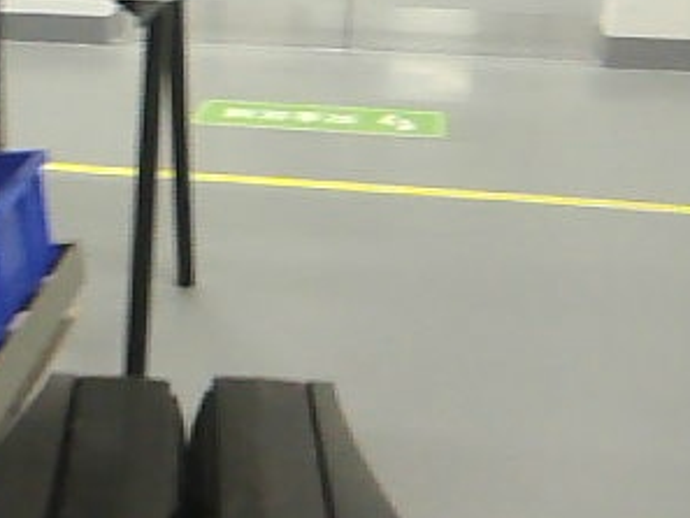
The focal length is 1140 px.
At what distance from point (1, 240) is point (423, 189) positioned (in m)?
2.30

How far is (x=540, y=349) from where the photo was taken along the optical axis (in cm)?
266.5

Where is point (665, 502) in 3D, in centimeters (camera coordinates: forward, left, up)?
(218.3, -55.7, -43.0)

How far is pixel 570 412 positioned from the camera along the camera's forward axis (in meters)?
2.46

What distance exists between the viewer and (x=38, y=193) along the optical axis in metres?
1.43

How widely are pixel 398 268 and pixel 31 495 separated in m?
2.88

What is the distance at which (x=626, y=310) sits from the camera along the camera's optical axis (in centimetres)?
287.5

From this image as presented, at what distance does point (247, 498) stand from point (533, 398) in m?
2.44

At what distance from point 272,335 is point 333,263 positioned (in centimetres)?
37.6

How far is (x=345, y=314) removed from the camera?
9.113 feet

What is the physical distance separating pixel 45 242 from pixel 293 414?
1.41 metres

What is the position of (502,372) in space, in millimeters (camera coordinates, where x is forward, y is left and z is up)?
(2570, -333, -243)

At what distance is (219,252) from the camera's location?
3.03 metres

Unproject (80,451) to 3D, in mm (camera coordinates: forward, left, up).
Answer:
(98, 23, -17)

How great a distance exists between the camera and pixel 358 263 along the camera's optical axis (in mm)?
2995

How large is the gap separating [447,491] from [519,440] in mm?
230

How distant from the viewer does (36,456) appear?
96 mm

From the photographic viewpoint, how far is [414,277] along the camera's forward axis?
115.32 inches
